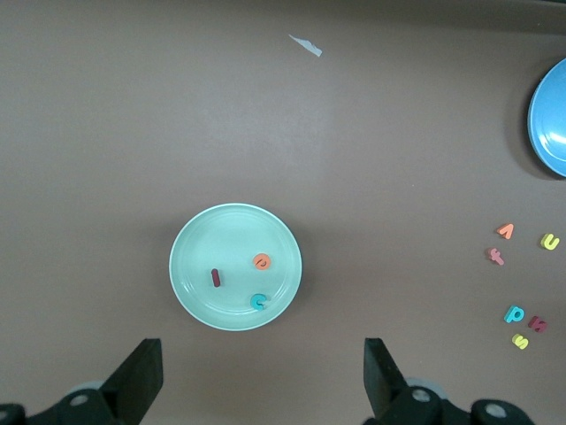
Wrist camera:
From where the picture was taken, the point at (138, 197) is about 515 mm away.
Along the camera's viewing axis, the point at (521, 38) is 528 mm out.
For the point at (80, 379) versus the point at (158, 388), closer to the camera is the point at (158, 388).
